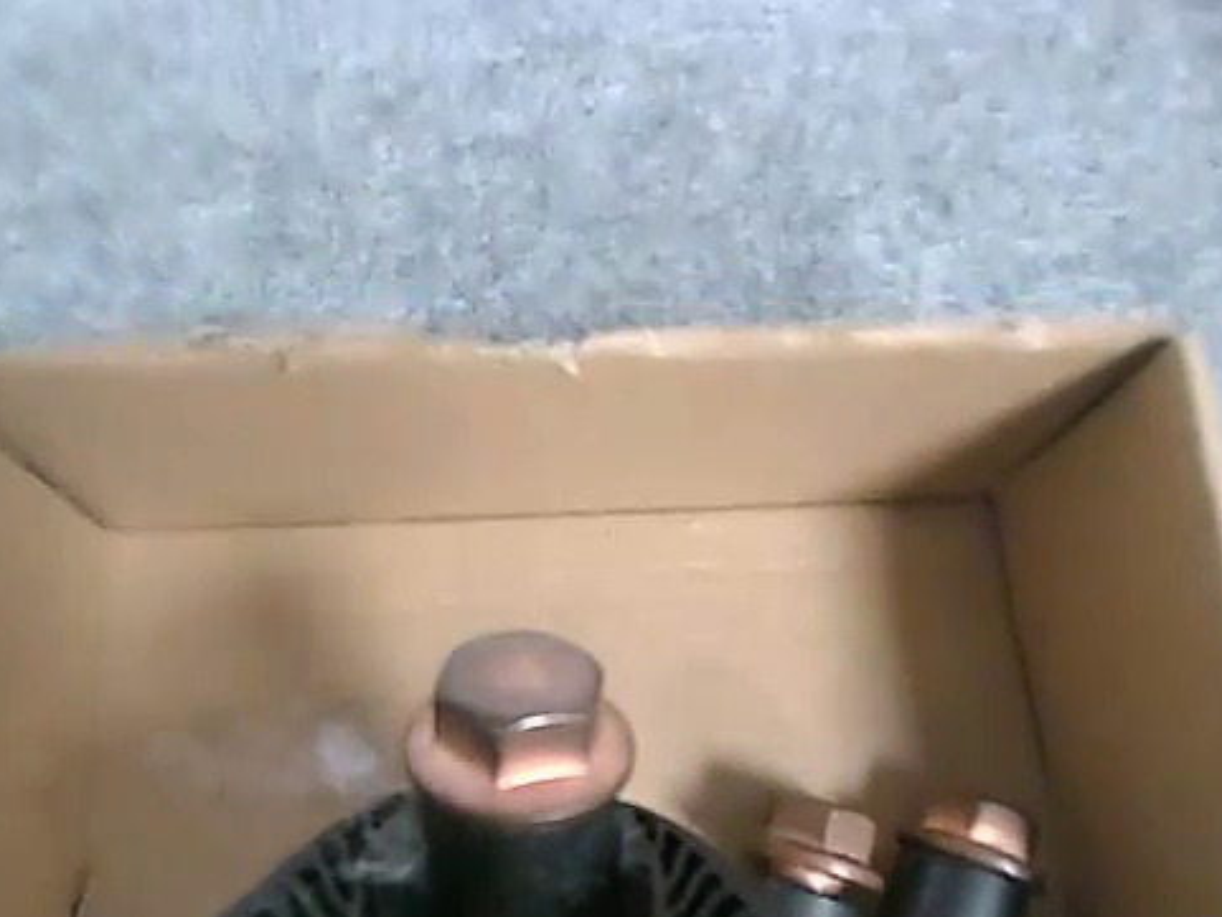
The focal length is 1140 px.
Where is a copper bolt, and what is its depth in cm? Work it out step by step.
Location: (816, 844)
Opposite edges: (766, 833), (869, 859)
Span in the image = √((869 - 766)² + (859 - 833)²) = 106 px
Physical span ≈ 1.4 cm
Distance from the camera = focal length × physical span / span in the image = 1140 × 1.4 / 106 = 15.1 cm
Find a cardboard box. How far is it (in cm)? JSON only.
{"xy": [890, 570], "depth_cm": 18.6}
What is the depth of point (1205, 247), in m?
0.208
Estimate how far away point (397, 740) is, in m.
0.172
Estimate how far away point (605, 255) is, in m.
0.202
